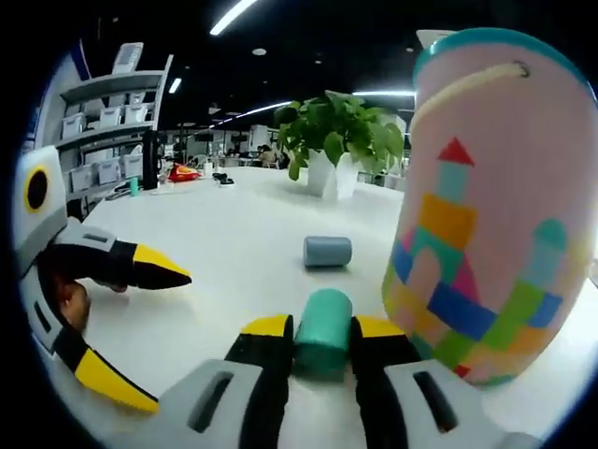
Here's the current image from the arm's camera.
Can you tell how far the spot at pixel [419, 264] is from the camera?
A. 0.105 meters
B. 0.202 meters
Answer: A
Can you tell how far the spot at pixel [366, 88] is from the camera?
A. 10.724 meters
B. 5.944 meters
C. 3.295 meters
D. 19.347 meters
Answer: C
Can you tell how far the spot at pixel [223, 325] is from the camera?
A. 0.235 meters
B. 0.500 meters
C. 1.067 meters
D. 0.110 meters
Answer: D
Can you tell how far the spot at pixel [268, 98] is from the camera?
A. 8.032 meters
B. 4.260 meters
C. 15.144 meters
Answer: B
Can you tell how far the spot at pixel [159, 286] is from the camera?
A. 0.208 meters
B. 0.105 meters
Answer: B
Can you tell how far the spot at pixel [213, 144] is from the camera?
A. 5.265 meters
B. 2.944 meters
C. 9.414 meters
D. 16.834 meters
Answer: A
